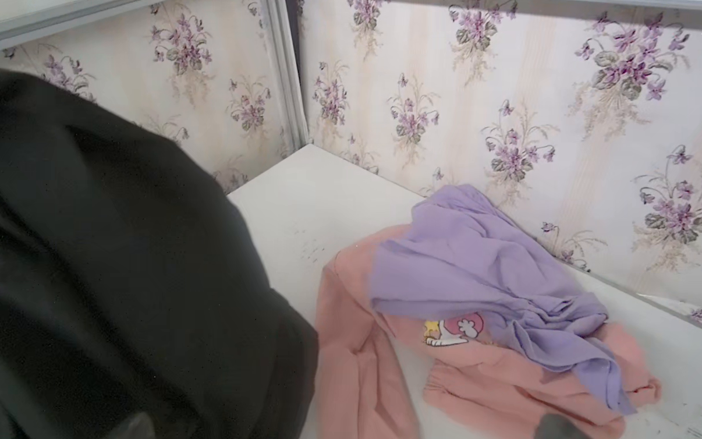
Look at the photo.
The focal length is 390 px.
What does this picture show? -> Crumpled pink and purple clothing lies on a white surface in front of flowery walls, with a large dark shape on the left.
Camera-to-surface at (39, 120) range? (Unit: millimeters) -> 153
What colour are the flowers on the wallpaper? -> Purple, with green leaves
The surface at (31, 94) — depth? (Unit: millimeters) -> 151
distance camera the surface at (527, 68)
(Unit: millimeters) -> 598
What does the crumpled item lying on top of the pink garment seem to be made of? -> It seems to be made of soft fabric.
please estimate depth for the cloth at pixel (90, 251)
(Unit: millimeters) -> 170
